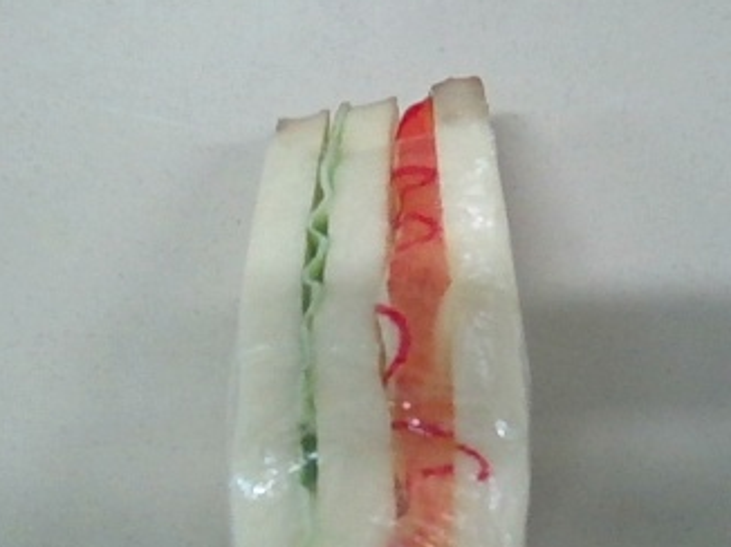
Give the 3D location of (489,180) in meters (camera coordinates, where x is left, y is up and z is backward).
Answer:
(-0.022, 0.016, -0.152)

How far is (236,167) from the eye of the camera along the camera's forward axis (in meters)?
0.219

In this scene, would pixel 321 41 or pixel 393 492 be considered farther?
pixel 321 41

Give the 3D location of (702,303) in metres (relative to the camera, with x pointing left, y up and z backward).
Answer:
(-0.085, -0.007, -0.211)

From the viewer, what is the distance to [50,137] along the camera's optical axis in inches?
8.75

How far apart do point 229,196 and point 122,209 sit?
0.088ft

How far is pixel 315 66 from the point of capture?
215 mm

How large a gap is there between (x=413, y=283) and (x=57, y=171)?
119 mm

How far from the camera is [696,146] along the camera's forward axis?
0.208m

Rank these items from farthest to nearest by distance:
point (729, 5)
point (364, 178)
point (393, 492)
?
point (729, 5) → point (364, 178) → point (393, 492)

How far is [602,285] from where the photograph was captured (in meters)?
0.213

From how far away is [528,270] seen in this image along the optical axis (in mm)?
214

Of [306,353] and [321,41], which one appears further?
[321,41]

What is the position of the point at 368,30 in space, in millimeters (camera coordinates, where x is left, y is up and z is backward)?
(-1, 57, -212)

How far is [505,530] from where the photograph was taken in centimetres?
12.5

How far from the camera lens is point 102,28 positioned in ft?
0.716

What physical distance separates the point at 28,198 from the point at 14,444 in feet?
0.210

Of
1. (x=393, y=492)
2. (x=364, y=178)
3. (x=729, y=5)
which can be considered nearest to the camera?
(x=393, y=492)

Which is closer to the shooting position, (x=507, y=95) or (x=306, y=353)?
(x=306, y=353)

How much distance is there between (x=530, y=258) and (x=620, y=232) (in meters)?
0.023

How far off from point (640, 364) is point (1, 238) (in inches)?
6.40

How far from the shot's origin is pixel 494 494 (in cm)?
12.5

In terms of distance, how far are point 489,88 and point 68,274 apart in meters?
0.114
